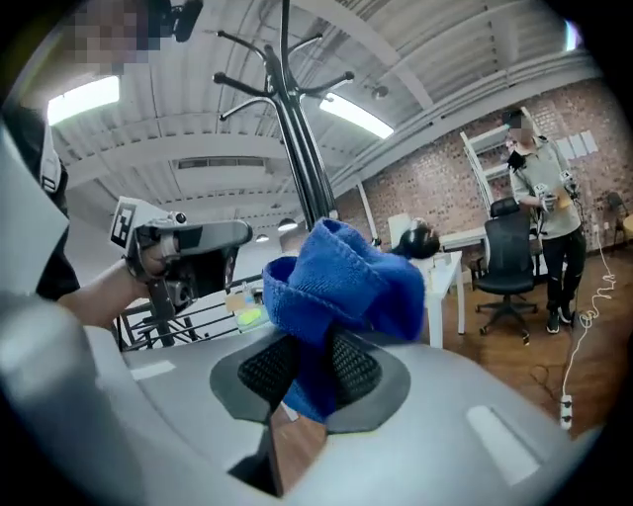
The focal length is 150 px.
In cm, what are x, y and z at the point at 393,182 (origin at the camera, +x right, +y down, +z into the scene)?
(159.3, -137.4, 267.2)

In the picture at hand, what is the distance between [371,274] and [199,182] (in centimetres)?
301.8

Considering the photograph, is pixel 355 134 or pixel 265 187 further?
pixel 265 187

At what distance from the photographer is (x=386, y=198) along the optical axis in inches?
113.46

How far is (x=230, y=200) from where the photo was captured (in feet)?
11.076

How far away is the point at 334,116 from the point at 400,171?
1606 millimetres

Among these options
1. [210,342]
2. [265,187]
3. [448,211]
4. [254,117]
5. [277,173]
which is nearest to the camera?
[210,342]

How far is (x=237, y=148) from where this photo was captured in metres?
1.770

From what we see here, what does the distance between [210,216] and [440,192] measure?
6001 mm

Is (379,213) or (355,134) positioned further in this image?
(379,213)

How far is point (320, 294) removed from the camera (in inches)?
3.58

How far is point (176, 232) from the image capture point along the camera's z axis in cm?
12.4

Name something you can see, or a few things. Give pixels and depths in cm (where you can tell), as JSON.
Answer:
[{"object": "cloth", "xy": [336, 286], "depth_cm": 9.0}, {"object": "pole", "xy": [302, 148]}, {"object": "office chair", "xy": [505, 262]}, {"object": "person", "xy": [545, 198]}]

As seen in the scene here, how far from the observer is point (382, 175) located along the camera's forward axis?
2821 mm

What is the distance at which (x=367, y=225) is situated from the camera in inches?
134.19

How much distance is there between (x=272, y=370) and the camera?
0.072 metres

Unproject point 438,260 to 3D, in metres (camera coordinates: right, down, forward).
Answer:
(0.680, 0.058, 0.679)

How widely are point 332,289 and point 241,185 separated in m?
3.188
